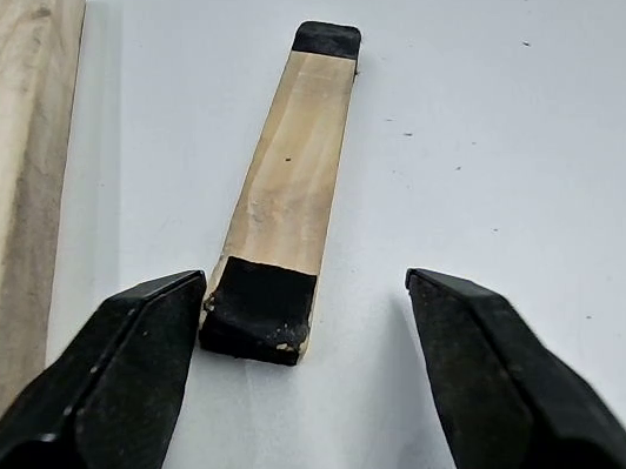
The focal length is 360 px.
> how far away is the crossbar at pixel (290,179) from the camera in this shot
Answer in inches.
4.3 in
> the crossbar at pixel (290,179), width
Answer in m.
0.027 m
